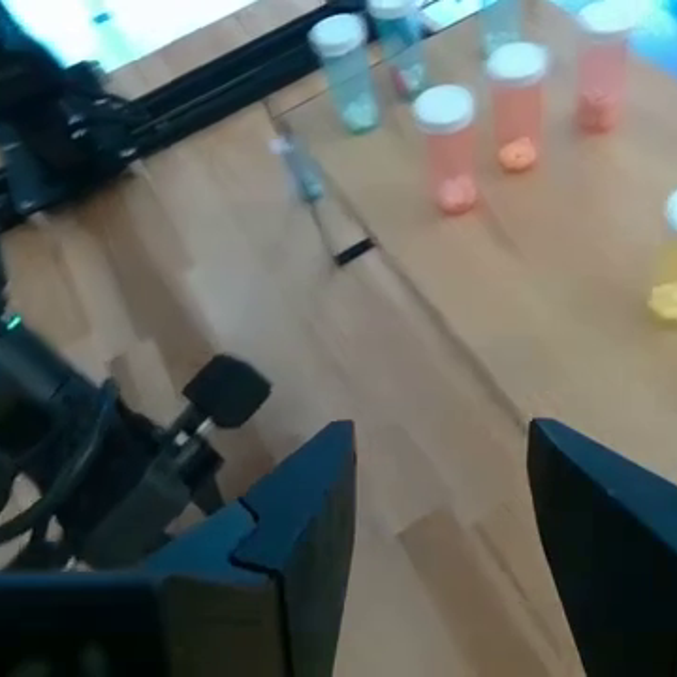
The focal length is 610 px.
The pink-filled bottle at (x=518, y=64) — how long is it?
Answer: 6.3 centimeters.
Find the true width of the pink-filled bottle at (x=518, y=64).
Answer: 2.4 centimeters.
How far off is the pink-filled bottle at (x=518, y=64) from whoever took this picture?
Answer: 27.8 centimeters.
